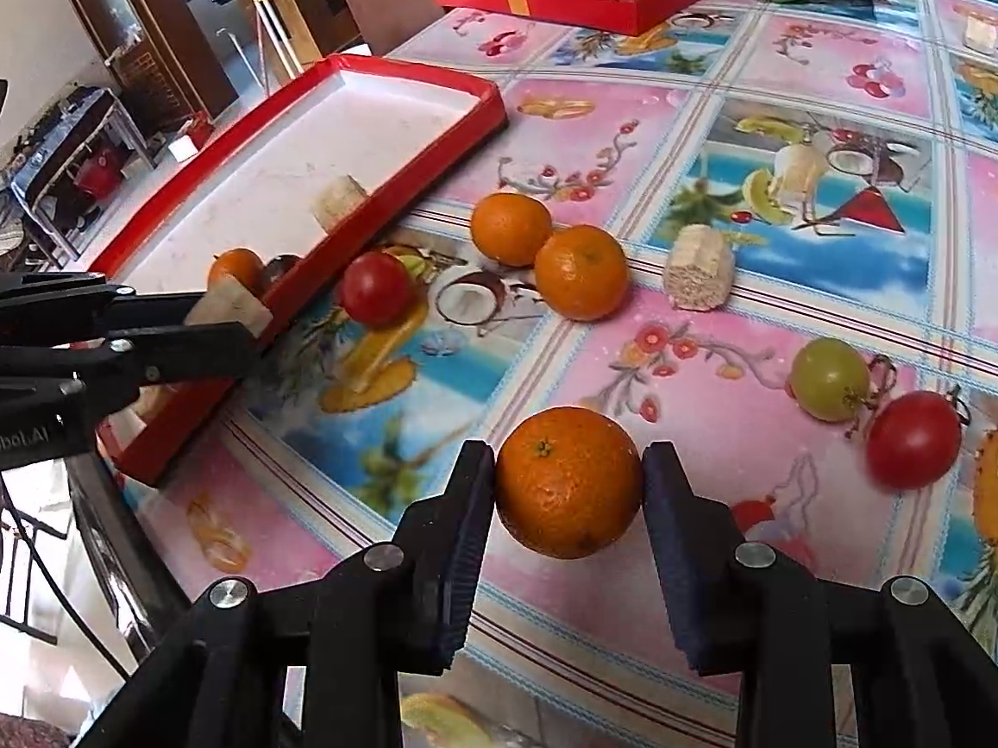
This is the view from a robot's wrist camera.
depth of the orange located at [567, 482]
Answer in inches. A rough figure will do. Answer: It's 4 inches away.
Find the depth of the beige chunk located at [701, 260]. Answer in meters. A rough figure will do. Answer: Somewhere near 0.18 meters.
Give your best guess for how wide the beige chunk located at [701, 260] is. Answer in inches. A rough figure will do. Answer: Something like 1 inch.
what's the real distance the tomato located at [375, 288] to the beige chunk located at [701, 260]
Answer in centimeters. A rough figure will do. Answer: It's about 13 centimeters.
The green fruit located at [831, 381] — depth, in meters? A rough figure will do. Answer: Somewhere near 0.15 meters.
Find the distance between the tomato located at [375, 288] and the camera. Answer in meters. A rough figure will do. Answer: Roughly 0.21 meters.
